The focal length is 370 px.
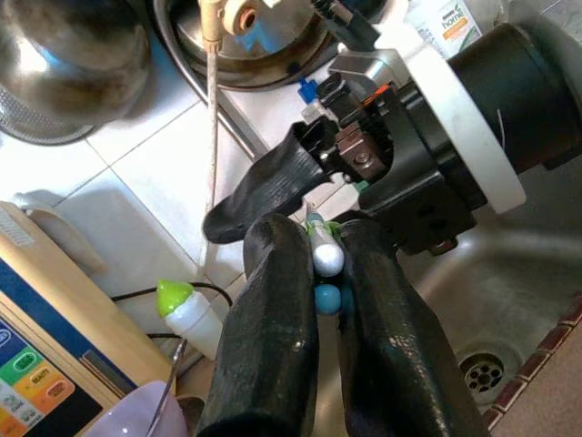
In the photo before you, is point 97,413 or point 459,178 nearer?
point 459,178

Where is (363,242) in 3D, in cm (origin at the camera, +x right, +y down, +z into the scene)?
(1.7, 0.5, 8.5)

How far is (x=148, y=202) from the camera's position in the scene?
0.517m

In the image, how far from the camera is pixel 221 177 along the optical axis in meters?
0.543

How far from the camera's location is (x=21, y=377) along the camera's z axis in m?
0.327

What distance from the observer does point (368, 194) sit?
13.0 cm

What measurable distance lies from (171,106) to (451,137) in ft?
1.618

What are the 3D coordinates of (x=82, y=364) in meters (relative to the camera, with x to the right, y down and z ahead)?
(-0.196, 0.136, 0.342)

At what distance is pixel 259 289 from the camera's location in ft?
0.219

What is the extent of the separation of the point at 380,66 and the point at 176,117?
1.465 ft

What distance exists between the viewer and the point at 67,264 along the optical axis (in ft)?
1.322

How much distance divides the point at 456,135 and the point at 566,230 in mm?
429

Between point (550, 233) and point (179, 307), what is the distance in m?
0.456

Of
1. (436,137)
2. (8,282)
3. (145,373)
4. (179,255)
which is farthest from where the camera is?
(179,255)

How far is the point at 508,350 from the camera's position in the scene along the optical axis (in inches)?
15.65

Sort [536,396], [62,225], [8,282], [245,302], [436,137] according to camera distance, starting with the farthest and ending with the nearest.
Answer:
[62,225]
[8,282]
[536,396]
[436,137]
[245,302]

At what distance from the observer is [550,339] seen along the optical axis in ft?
0.621

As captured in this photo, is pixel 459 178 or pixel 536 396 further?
pixel 536 396

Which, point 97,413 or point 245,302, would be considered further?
point 97,413

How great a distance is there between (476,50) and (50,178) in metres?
0.527

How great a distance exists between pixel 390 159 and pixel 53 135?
488mm

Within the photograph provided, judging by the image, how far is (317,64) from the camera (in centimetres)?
57.1

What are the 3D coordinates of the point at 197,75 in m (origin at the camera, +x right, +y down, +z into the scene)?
(-0.131, -0.201, 0.508)
